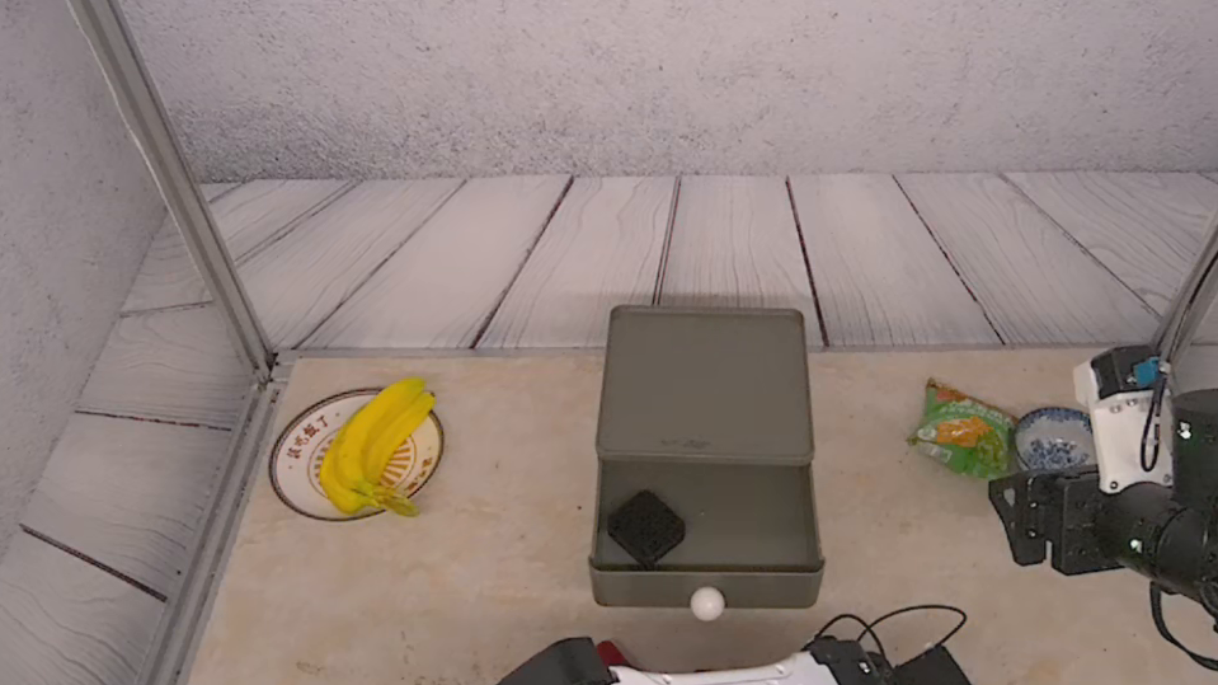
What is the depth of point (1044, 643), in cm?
97.6
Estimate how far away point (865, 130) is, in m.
1.046
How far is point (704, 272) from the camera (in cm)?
118.2
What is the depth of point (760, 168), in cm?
107.9
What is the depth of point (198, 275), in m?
1.134
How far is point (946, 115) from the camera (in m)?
1.029
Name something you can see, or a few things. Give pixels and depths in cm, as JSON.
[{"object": "yellow toy banana bunch", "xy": [356, 470], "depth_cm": 105.1}, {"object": "green snack packet", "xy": [974, 436], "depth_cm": 108.9}]
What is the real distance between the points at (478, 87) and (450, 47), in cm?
4.7
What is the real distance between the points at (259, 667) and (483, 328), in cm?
49.5
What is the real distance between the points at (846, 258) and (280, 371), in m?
0.744
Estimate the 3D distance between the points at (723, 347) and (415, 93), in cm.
42.2
